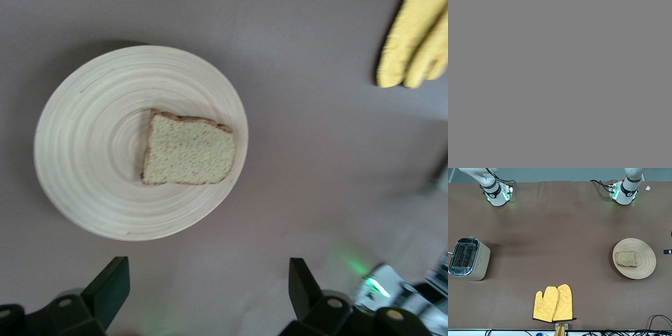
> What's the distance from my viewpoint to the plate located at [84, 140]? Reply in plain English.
The depth is 363mm.
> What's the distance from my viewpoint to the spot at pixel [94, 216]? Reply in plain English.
The depth is 411mm.
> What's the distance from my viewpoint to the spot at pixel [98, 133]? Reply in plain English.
The depth is 371mm.
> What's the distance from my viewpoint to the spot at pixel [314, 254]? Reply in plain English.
The depth is 834mm.
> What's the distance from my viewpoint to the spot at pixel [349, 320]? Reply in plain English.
The depth is 97mm.
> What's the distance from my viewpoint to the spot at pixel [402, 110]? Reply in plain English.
The depth is 695mm.
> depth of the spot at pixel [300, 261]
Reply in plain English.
The camera is 145mm from the spot at pixel [300, 261].
